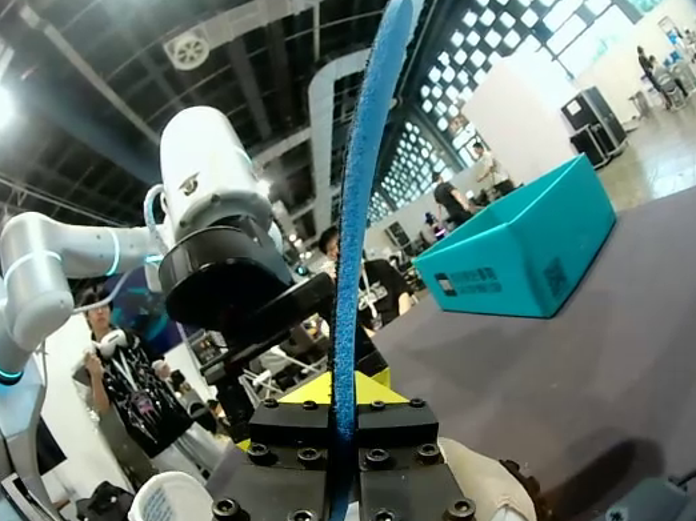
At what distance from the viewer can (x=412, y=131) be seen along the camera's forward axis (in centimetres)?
739.6

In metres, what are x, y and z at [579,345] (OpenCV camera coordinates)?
(0.244, 0.087, 0.211)

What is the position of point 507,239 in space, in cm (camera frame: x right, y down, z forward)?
(19.9, -2.8, 31.2)

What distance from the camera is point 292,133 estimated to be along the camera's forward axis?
6.513m

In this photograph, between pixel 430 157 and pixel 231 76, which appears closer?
pixel 231 76

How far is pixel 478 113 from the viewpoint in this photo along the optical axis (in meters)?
5.048

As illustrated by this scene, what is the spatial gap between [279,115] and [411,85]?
3907 millimetres

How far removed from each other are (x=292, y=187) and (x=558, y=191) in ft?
26.477

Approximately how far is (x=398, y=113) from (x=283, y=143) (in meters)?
3.580

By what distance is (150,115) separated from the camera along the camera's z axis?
3918 mm

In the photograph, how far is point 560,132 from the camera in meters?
3.563

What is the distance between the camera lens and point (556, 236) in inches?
12.17

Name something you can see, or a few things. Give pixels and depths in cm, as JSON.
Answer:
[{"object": "insole", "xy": [360, 209], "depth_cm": 7.2}]

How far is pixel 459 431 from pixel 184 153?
385mm

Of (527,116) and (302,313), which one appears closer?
(302,313)

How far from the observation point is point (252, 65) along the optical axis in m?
4.377

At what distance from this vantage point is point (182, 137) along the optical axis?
23.1 centimetres

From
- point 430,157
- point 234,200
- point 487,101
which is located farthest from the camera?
point 430,157
